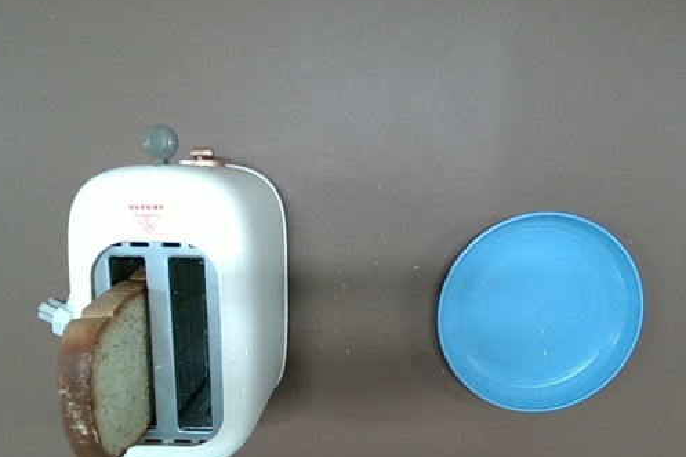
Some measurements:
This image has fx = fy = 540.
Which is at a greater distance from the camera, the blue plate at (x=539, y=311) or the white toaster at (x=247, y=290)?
That's the blue plate.
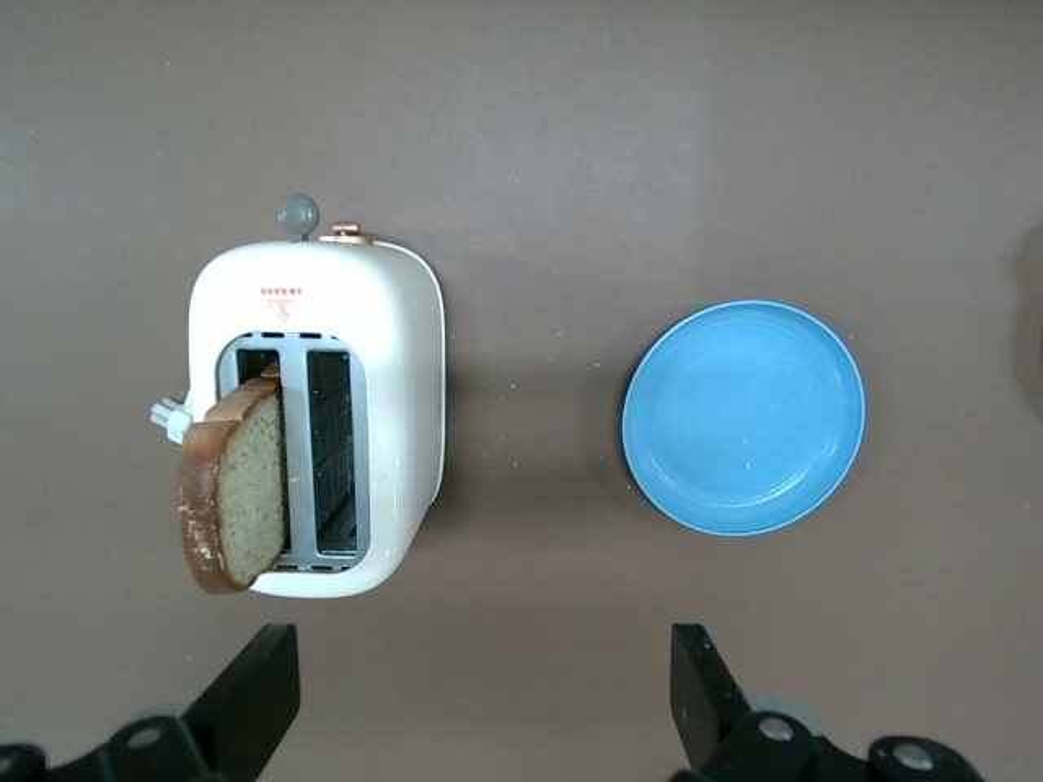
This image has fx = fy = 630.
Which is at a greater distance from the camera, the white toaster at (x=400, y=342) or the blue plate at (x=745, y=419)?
That's the blue plate.
